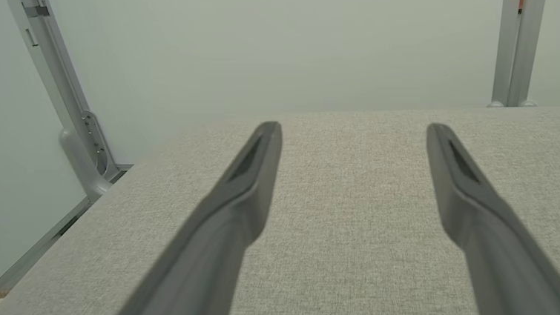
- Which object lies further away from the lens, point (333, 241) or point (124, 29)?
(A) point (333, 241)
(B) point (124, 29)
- B
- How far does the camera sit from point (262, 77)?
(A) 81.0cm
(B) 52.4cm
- A
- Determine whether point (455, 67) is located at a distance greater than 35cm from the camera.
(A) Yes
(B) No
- A
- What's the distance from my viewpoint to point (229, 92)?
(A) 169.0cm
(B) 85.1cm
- B
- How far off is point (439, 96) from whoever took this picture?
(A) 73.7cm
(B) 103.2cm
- A
